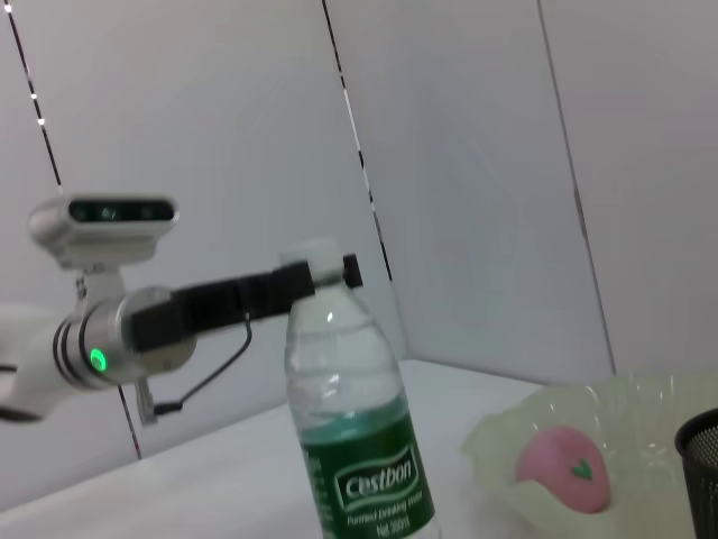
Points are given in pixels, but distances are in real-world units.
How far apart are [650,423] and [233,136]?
2.080ft

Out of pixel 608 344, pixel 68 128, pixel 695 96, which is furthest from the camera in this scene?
pixel 68 128

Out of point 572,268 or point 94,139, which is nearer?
point 572,268

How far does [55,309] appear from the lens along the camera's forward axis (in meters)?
0.837

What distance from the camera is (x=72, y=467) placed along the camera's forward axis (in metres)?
0.843

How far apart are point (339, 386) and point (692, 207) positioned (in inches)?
14.13

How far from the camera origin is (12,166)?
0.813m

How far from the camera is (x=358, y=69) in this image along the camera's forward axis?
954 mm

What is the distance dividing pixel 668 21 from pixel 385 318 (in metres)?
0.605

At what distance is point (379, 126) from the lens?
945 millimetres

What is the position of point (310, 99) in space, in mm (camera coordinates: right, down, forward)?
(-81, -247, 977)

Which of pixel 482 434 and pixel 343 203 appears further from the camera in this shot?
pixel 343 203

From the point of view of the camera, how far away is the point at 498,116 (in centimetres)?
73.0

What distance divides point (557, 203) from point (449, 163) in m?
0.180

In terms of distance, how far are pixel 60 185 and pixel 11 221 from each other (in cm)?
6.9

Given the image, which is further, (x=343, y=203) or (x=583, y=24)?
(x=343, y=203)

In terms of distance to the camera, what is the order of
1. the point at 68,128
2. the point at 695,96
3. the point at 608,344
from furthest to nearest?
the point at 68,128, the point at 608,344, the point at 695,96

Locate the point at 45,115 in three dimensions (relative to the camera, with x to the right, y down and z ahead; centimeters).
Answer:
(-38.7, -18.8, 82.7)

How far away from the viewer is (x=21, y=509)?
0.786 metres

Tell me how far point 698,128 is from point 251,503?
508mm

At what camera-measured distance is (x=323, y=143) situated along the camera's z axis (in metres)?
0.987

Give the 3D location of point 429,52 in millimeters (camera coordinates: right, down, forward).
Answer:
(74, -258, 806)

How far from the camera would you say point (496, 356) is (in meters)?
0.849
